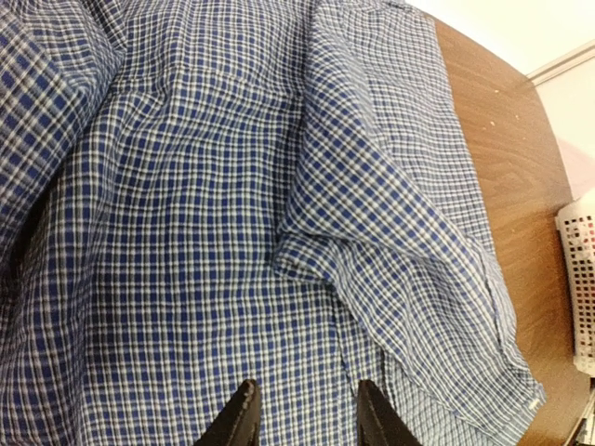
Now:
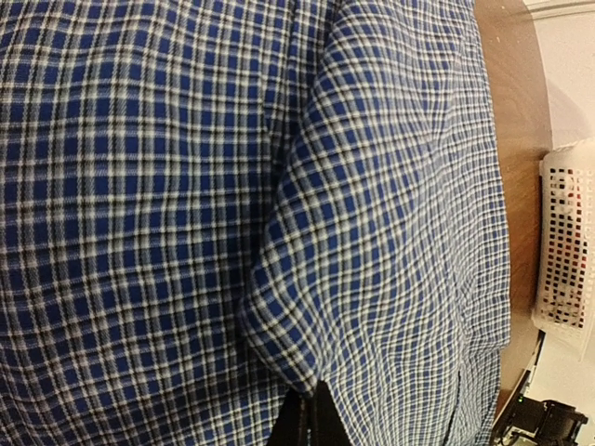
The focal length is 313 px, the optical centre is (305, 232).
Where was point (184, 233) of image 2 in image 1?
[279, 281]
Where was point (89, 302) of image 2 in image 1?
[230, 311]
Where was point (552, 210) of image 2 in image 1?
[573, 258]
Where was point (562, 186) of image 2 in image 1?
[577, 234]
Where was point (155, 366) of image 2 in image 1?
[260, 352]
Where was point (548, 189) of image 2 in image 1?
[565, 240]
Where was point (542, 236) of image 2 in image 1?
[569, 284]
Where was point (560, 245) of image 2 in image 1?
[586, 289]
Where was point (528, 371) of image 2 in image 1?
[584, 419]
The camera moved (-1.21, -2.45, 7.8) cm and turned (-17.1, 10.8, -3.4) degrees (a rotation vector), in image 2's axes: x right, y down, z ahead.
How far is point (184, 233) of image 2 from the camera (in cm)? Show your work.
Match in image 1: (279, 281)
Lens distortion: too large to triangulate
Depth ≈ 7.8 cm
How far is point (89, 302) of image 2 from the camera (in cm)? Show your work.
Match in image 1: (230, 311)
Lens distortion: too large to triangulate
Depth ≈ 6.2 cm
